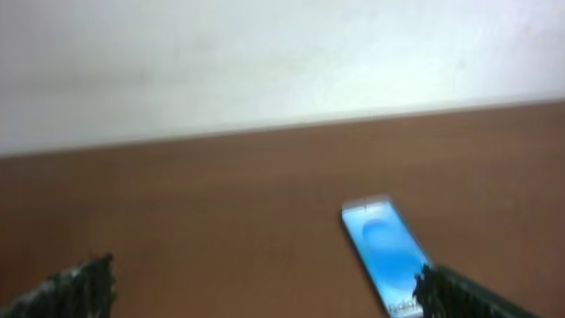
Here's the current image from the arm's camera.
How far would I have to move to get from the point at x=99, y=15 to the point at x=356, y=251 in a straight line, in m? 0.507 m
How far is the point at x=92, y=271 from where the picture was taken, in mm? 87 mm
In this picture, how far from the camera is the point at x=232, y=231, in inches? 18.1 in
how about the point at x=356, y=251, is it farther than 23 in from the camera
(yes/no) no
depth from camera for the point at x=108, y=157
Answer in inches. 23.8 in
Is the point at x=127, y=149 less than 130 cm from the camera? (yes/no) yes
